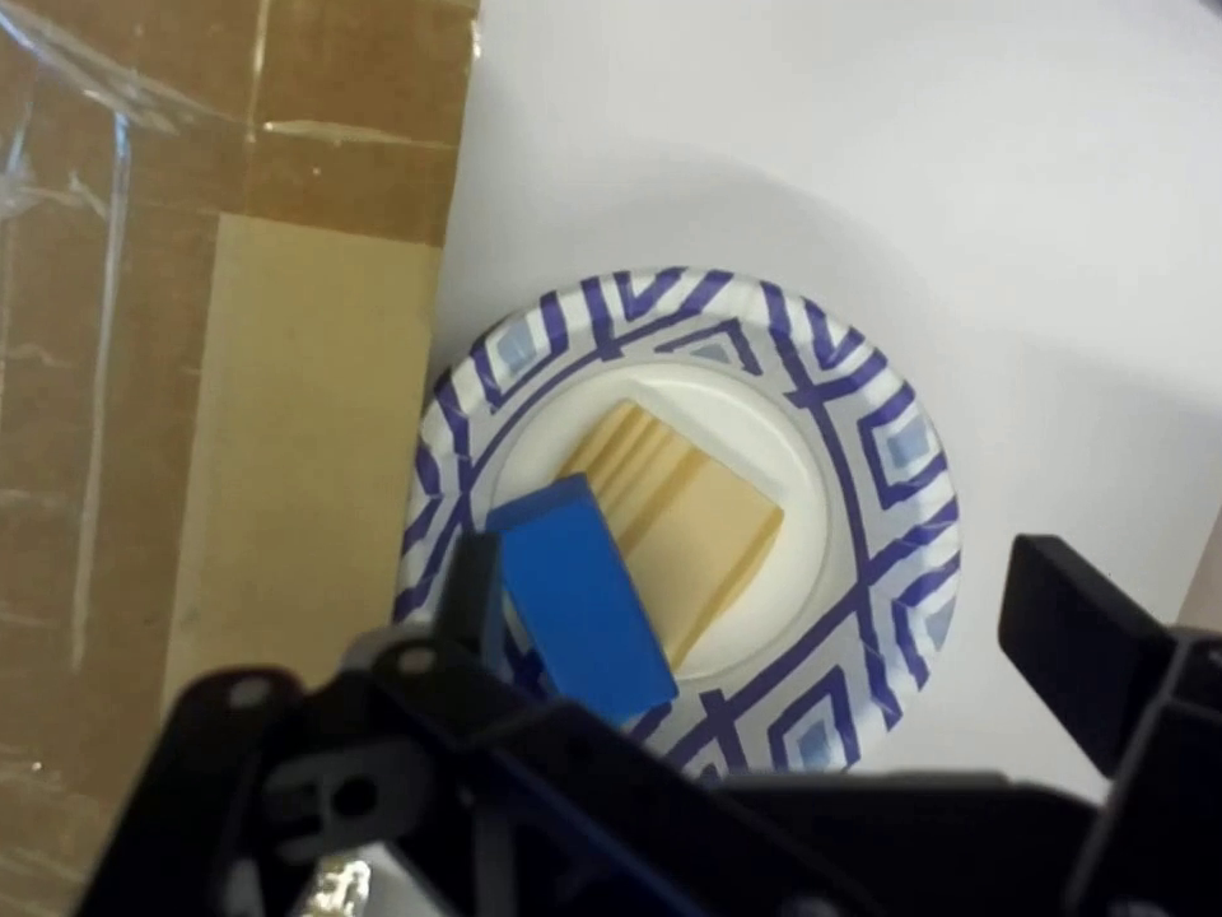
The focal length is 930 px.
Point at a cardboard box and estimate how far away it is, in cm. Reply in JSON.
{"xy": [112, 208], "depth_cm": 19.8}
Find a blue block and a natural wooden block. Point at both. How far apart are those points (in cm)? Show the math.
Blue block: at (564, 575), depth: about 24.9 cm
Natural wooden block: at (695, 524), depth: about 27.5 cm
Gap across the image: about 4.0 cm
Depth gap = 27.5 - 24.9 = 2.6 cm
Straight-line distance = sqrt(gap across the image^2 + depth gap^2) = sqrt(4.0^2 + 2.6^2) = 4.8 cm
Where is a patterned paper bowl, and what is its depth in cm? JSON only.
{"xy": [695, 341], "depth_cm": 25.2}
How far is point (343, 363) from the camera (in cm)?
20.4
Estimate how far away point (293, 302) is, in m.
0.20
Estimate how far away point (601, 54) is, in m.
0.26
